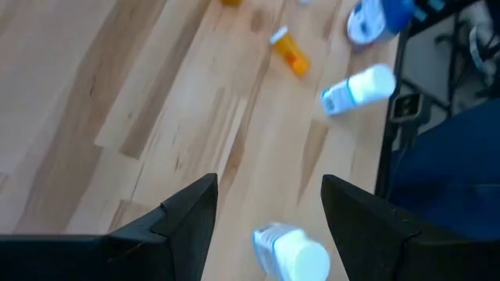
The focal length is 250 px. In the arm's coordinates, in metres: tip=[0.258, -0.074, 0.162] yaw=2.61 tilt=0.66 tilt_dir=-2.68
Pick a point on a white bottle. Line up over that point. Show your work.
White bottle: at (294, 257)
Where the gripper would land: (195, 189)
Offset right in the image: about 0.078 m
Offset up in the image: about -0.062 m
Image right, in the arm's axes = (cos(yaw), sin(yaw)) = (cos(2.61), sin(2.61)) = (-0.862, 0.507)
Image up, in the arm's axes = (-sin(yaw), cos(yaw)) = (-0.507, -0.862)
Move = offset right * image right + offset up * image up = 0.078 * (-0.862, 0.507) + (-0.062) * (-0.507, -0.862) = (-0.036, 0.093) m
Target = tip + move = (0.258, -0.074) + (-0.036, 0.093) = (0.222, 0.019) m
Length of the move = sqrt((-0.036)^2 + 0.093^2) = 0.100 m
Lined up to begin with (within 0.02 m)? 0.100 >= 0.02, so no
